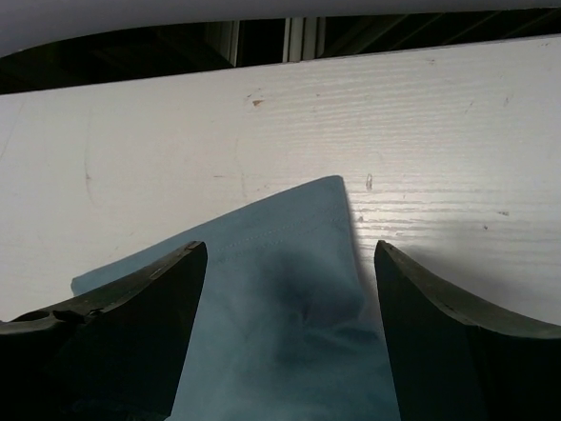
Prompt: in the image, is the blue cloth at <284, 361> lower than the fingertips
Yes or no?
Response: yes

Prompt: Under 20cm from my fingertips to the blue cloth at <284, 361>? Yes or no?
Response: yes

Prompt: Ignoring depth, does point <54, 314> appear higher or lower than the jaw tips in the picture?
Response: lower

